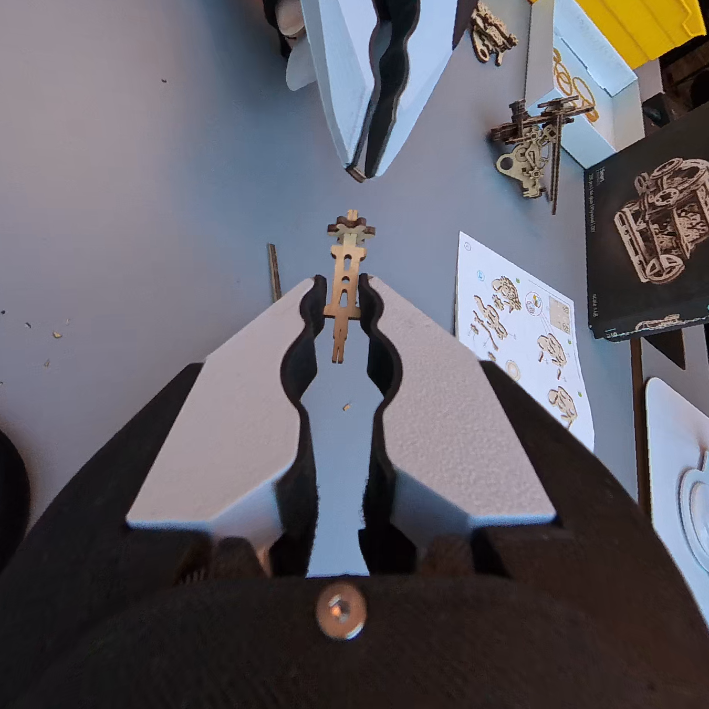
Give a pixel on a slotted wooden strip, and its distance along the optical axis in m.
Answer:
(346, 286), 0.135 m

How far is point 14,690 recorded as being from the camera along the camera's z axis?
0.165ft

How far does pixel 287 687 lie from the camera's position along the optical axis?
4.8 centimetres

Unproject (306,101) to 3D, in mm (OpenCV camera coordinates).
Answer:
(-30, -158, 244)

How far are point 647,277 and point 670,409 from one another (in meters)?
0.155

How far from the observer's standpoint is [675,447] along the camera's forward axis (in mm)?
411

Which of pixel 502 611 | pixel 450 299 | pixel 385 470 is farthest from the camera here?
pixel 450 299

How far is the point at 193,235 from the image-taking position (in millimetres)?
192

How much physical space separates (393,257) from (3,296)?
7.59 inches

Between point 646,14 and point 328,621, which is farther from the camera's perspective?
point 646,14

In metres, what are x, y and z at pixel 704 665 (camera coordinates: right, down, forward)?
(0.040, 0.035, 0.053)

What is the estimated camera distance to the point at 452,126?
0.323 m

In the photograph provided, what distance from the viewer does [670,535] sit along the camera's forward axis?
0.371m

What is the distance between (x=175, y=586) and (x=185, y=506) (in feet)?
0.038

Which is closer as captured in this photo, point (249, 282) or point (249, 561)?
point (249, 561)

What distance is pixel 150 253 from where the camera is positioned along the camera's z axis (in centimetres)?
18.0

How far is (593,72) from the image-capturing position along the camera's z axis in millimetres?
506

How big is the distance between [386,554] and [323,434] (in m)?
0.066
